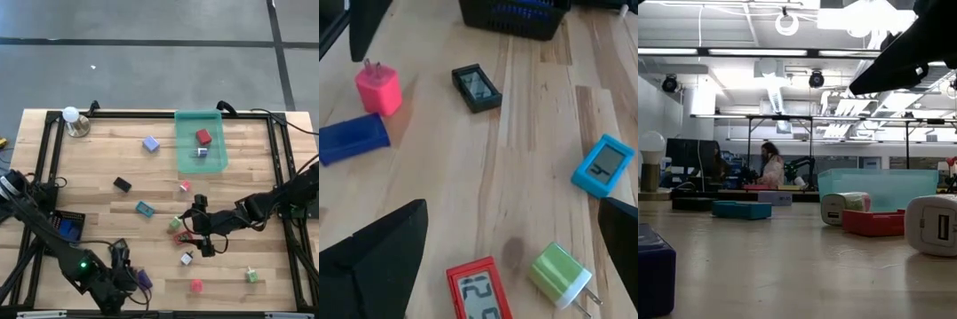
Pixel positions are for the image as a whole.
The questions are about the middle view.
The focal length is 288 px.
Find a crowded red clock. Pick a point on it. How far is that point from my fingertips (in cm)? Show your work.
Where the fingertips would meet: pixel (520, 208), depth ≈ 10.9 cm
Crowded red clock: pixel (482, 290), depth ≈ 19.9 cm
Ahead = object depth − fingertip depth = 19.9 − 10.9 = 9.0 cm
Right of the fingertips ≈ -1.8 cm
Down from the fingertips ≈ 7.3 cm
Total distance = √(ahead² + right² + down²) = √(9.0² + (-1.8)² + 7.3²) = 11.7 cm
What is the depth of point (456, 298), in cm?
19.5
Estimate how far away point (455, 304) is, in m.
0.196
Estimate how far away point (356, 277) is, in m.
0.059
